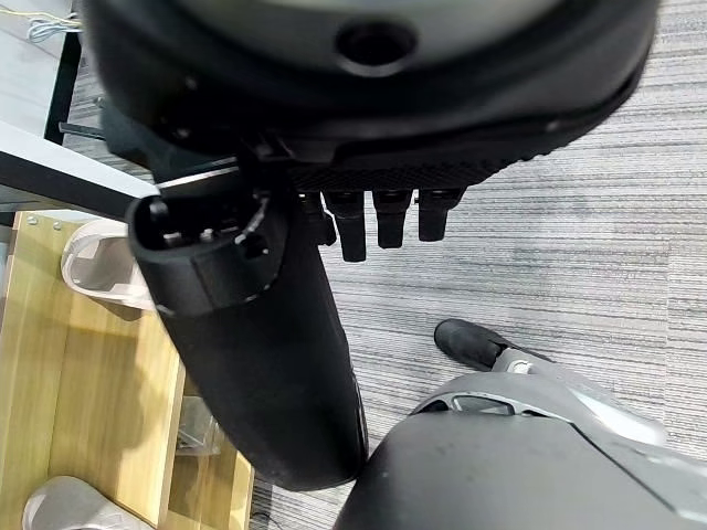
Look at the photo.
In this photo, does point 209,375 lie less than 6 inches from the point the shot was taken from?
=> Yes.
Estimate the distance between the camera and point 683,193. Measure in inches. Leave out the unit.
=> 19.0
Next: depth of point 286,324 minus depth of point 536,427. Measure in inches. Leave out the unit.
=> -1.8
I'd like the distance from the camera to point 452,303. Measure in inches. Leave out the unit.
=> 22.6
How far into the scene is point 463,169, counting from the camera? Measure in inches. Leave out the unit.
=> 2.5
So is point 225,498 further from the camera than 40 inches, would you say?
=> No.
